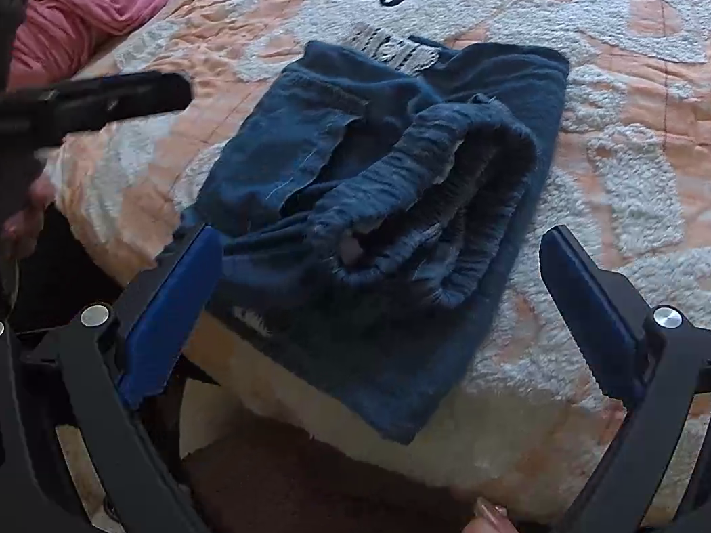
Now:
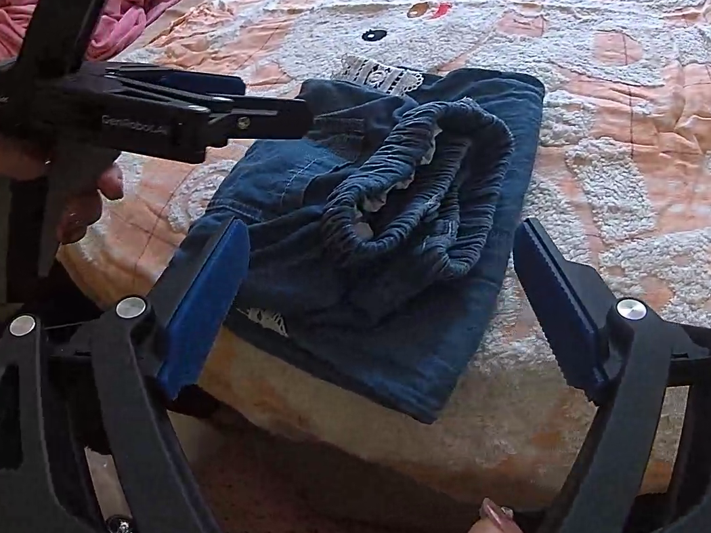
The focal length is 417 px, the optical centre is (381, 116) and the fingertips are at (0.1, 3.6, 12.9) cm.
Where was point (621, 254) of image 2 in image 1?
[638, 272]
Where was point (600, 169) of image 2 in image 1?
[625, 163]
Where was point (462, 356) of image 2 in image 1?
[447, 377]
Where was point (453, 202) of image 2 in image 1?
[458, 222]
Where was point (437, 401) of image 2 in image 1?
[414, 424]
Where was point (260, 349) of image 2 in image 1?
[249, 343]
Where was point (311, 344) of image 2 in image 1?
[294, 350]
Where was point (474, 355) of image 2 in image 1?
[461, 375]
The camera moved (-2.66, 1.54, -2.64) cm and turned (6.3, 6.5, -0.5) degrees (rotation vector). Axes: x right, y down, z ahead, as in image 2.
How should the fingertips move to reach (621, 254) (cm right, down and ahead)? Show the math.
Same point in image 1: (638, 272)
Lens distortion: large, but it mostly cancels out here
Corrected for the turn = (638, 272) rotated by (-6.3, -6.5, 0.5) degrees = (585, 317)
Parallax in y = 317 − 254 = 63 px
Pixels from centre = 317 − 116 = 201 px
Depth = (focal length × move down − pixels from centre × move ahead) / parallax = (417 × 1.54 − 201 × (-2.64)) / 63 = (642.18 − (-530.64)) / 63 = 1172.82 / 63 = 18.6 cm
Right of the camera ≈ 12.8 cm
Down from the camera ≈ 7.4 cm
From the fingertips = (right, down, depth) − fingertips = (12.8, 7.4, 18.6) − (0.1, 3.6, 12.9) = (12.7, 3.8, 5.7) cm
Between the fingers? no
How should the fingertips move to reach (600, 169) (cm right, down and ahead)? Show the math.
Same point in image 1: (625, 163)
Lens distortion: large, but it mostly cancels out here
Corrected for the turn = (625, 163) rotated by (-6.3, -6.5, 0.5) degrees = (568, 208)
Parallax in y = 208 − 169 = 39 px
Pixels from centre = 208 − 116 = 92 px
Depth = (focal length × move down − pixels from centre × move ahead) / parallax = (417 × 1.54 − 92 × (-2.64)) / 39 = (642.18 − (-242.88)) / 39 = 885.06 / 39 = 22.7 cm
Right of the camera ≈ 13.4 cm
Down from the camera ≈ 3.2 cm
From the fingertips = (right, down, depth) − fingertips = (13.4, 3.2, 22.7) − (0.1, 3.6, 12.9) = (13.3, -0.4, 9.8) cm
Between the fingers? no
